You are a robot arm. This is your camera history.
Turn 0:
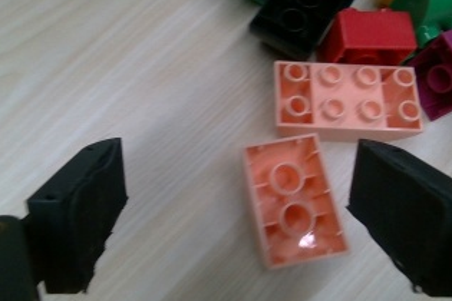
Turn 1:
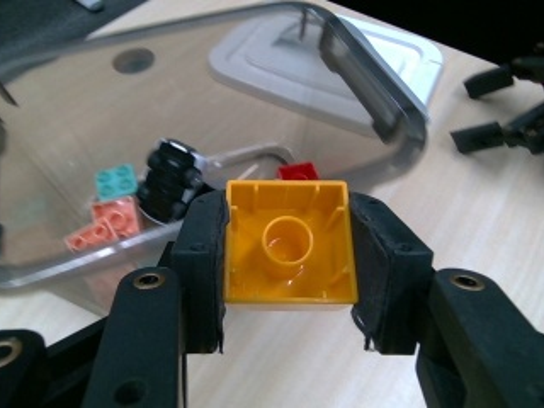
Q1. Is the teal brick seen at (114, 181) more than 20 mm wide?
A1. Yes.

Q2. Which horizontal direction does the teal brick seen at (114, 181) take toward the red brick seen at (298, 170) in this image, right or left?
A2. Right.

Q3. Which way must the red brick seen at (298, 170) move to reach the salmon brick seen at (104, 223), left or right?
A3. Left.

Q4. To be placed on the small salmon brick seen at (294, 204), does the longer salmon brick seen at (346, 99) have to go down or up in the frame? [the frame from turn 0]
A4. Down.

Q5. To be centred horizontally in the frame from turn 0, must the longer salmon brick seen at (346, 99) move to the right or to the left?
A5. Left.

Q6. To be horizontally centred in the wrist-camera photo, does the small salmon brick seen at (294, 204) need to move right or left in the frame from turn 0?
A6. Left.

